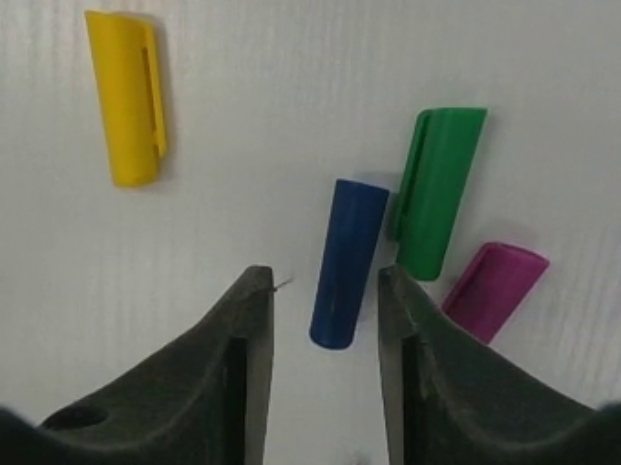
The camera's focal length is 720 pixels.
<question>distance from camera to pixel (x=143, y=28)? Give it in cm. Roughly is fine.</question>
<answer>Somewhere near 17 cm.</answer>
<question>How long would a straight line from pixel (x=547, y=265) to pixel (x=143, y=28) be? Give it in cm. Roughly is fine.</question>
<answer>I get 11 cm.</answer>
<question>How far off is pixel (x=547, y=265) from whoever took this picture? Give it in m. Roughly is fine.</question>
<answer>0.16 m or so.</answer>
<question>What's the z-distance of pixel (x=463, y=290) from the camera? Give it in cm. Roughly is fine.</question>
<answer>17 cm or so.</answer>
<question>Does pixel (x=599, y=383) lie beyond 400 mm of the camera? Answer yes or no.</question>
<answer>no</answer>
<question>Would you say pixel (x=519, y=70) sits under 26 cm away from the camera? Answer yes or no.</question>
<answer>yes</answer>
